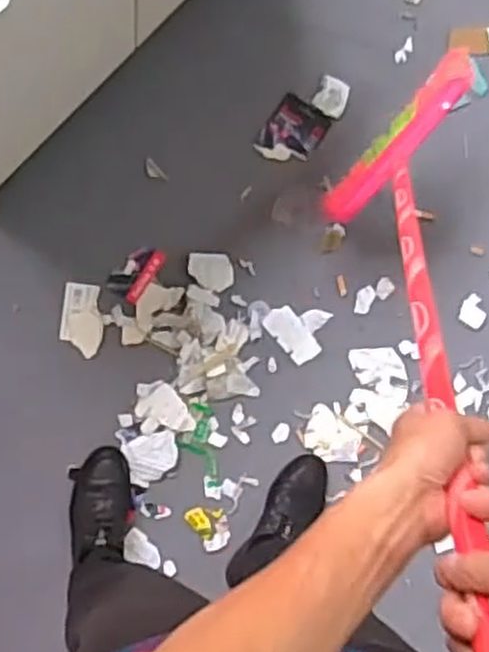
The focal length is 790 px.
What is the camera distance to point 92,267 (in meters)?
1.371

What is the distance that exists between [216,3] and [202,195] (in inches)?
13.23

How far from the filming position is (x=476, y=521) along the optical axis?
0.497 m

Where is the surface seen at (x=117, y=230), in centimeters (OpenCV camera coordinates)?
(-22.3, -16.7, 137.6)

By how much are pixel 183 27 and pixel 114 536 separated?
88.0 cm

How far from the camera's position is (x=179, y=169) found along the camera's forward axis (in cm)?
139.9

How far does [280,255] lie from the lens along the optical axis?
4.717 feet

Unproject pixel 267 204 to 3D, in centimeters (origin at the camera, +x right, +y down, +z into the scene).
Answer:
(4.1, -22.2, 144.1)

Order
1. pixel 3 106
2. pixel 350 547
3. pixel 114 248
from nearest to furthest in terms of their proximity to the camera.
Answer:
1. pixel 350 547
2. pixel 3 106
3. pixel 114 248

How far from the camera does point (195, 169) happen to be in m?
1.408

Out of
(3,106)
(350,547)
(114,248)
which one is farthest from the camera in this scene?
(114,248)

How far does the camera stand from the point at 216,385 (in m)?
1.386

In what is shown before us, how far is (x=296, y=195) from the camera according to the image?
56.89 inches

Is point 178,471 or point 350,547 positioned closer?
point 350,547

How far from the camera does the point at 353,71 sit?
57.54 inches

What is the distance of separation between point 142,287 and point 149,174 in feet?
0.655

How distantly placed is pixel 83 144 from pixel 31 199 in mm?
129

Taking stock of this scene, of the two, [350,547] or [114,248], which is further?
[114,248]

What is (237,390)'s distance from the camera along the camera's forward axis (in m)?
1.391

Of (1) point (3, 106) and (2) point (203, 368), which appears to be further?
(2) point (203, 368)

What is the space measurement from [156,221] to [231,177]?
160 mm

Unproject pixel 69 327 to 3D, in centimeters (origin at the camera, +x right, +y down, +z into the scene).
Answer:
(-30.6, 0.2, 137.1)

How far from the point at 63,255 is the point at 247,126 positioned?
40.3 centimetres
